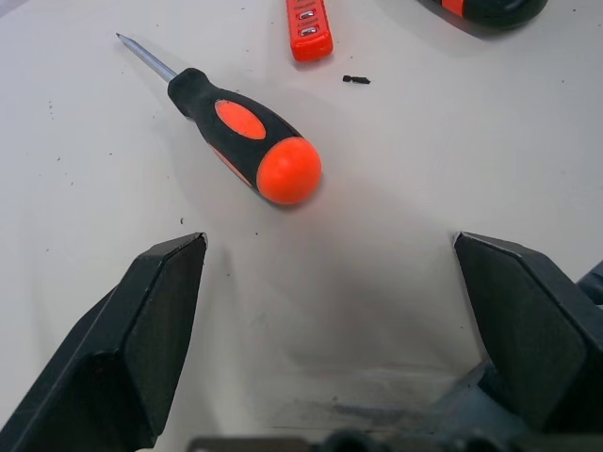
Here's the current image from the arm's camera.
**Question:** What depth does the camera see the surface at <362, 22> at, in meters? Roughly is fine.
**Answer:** I'd say 0.16 meters.

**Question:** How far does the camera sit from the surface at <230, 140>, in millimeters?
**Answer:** About 121 millimeters.

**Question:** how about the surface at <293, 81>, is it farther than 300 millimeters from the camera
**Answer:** No.

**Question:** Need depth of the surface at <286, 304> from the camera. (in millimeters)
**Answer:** The depth is 107 millimeters.

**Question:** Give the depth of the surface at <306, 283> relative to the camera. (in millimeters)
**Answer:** 109 millimeters or so.

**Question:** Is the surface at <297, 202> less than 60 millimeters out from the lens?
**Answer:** No.

